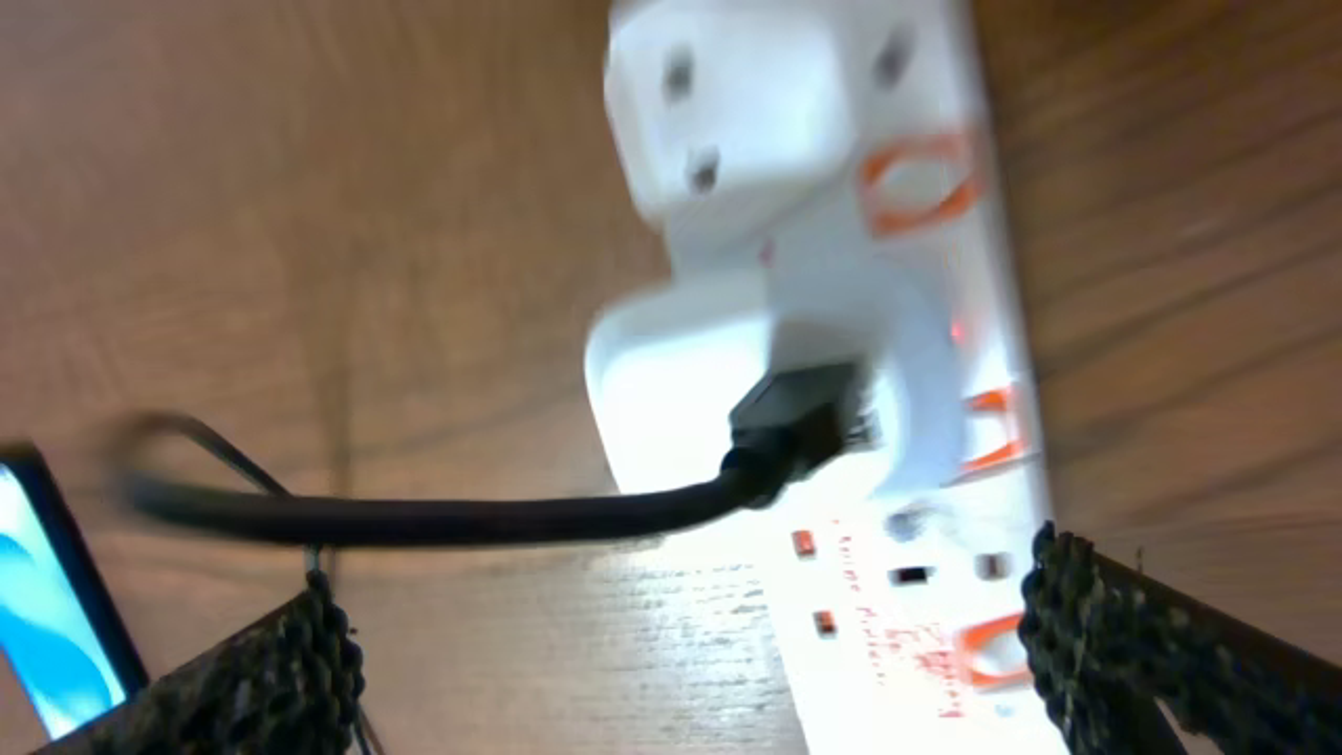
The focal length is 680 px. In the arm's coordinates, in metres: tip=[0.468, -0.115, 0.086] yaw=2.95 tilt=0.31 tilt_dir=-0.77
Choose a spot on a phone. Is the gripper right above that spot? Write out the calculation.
Phone: at (68, 646)
Going straight down, the gripper lands at: (759, 417)
Gap right in the picture ≈ -0.298 m
Gap up in the picture ≈ -0.133 m
Picture right, in the arm's axes = (cos(yaw), sin(yaw)) = (cos(2.95), sin(2.95)) = (-0.982, 0.190)
Picture up, in the arm's axes = (-sin(yaw), cos(yaw)) = (-0.190, -0.982)
Move = gap right × picture right + gap up × picture up = -0.298 × (-0.982, 0.190) + (-0.133) × (-0.190, -0.982) = (0.318, 0.074) m
New position = tip + move = (0.468, -0.115) + (0.318, 0.074) = (0.786, -0.041) m
Distance to move = √(0.318² + 0.074²) = 0.326 m
Lined up (within 0.02 m)? 0.326 ≥ 0.02, so no
